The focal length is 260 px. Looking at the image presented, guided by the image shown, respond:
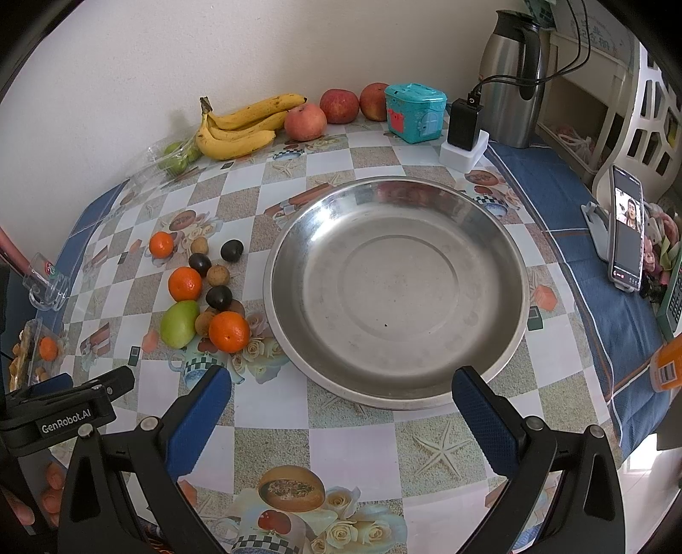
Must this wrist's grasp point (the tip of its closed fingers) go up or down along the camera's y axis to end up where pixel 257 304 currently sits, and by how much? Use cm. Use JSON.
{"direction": "up", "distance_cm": 2.6}

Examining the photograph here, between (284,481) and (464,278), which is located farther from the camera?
(464,278)

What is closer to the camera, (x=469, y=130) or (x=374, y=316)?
(x=374, y=316)

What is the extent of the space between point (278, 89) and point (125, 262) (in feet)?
1.449

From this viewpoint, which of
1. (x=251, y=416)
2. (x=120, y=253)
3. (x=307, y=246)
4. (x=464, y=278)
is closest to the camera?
(x=251, y=416)

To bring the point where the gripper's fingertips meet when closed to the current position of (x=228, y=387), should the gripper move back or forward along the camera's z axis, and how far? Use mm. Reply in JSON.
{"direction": "back", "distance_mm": 28}

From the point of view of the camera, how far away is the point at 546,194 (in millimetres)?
278

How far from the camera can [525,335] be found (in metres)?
0.195

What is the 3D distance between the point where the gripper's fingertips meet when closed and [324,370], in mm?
58

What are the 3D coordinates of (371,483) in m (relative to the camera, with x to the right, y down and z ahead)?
(0.023, 0.141, 0.156)

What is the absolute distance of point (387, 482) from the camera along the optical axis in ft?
0.509

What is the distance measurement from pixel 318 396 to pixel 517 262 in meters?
0.209

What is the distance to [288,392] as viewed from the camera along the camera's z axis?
0.202 m

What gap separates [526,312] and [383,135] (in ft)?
1.157

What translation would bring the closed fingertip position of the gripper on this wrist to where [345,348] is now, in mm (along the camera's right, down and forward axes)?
(4, 9, 85)

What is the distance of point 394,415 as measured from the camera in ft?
0.599

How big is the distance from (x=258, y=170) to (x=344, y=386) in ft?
1.120

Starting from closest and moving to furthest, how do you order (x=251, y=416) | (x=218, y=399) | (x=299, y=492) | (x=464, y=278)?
(x=218, y=399) → (x=299, y=492) → (x=251, y=416) → (x=464, y=278)

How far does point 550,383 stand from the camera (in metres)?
0.168

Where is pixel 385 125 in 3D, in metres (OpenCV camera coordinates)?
(0.084, -0.305, 0.399)

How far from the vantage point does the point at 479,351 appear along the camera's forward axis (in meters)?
0.189

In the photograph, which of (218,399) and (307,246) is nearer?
(218,399)

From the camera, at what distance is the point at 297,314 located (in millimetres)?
223

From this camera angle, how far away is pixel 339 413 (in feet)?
0.622

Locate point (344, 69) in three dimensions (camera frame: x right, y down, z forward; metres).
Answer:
(0.009, -0.448, 0.382)

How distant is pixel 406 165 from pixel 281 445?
361 millimetres

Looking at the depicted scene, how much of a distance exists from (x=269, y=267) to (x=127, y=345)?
0.727 feet
